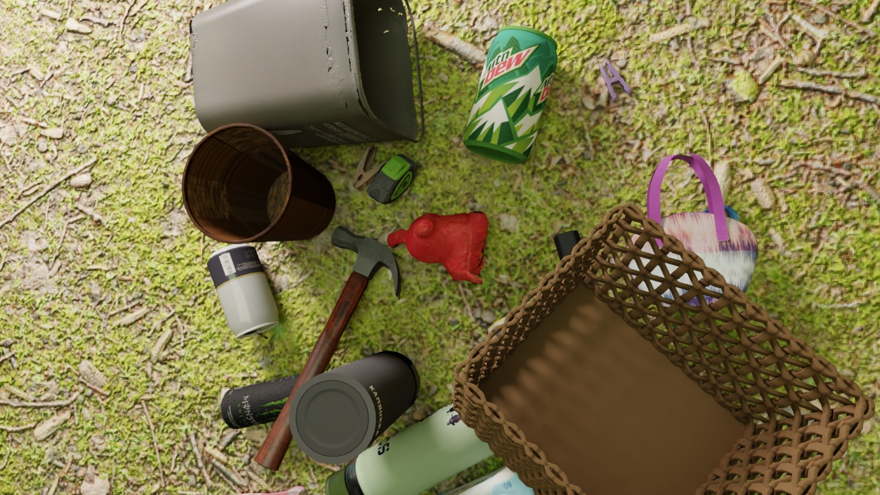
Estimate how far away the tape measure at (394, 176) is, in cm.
79.1
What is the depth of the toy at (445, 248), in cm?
76.6
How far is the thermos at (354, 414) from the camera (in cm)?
69.1
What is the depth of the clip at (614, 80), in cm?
76.1
